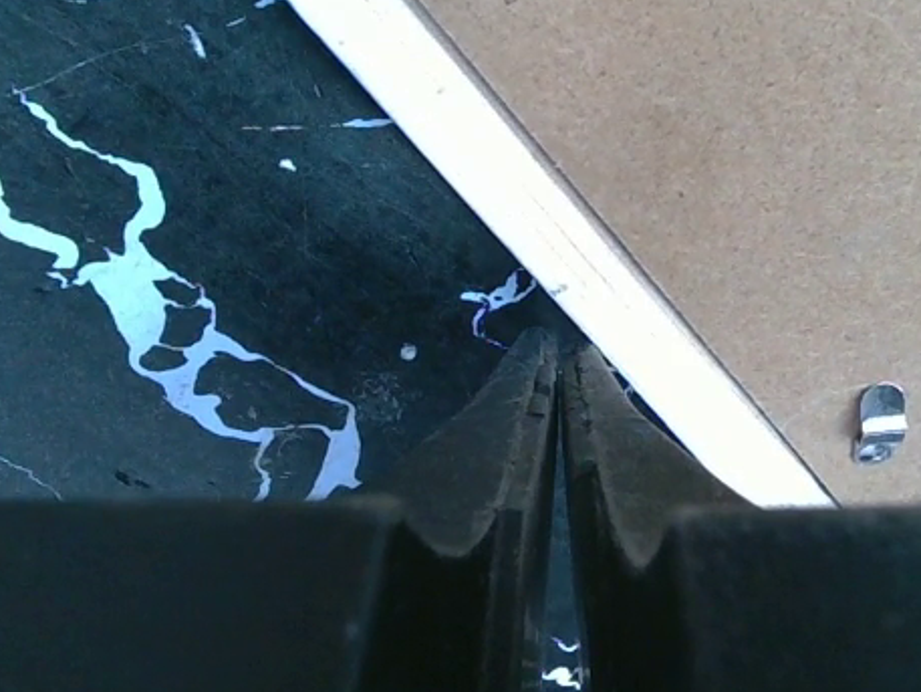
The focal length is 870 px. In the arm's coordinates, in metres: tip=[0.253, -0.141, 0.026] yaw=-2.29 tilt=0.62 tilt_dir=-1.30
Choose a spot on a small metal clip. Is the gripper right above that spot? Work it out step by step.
Small metal clip: pixel (885, 398)
Going straight down, the gripper lands at: (534, 319)
Error right in the picture ≈ 0.084 m
Error up in the picture ≈ -0.033 m
Picture right, in the arm's axes = (cos(yaw), sin(yaw)) = (cos(-2.29), sin(-2.29)) = (-0.659, -0.752)
Picture up, in the arm's axes = (-sin(yaw), cos(yaw)) = (0.752, -0.659)
Move = error right · picture right + error up · picture up = 0.084 · (-0.659, -0.752) + (-0.033) · (0.752, -0.659) = (-0.080, -0.041) m
Goal = tip + move = (0.253, -0.141) + (-0.080, -0.041) = (0.173, -0.182) m
Distance to move = √((-0.080)² + (-0.041)²) = 0.090 m
Lined up (within 0.02 m)? 0.090 ≥ 0.02, so no
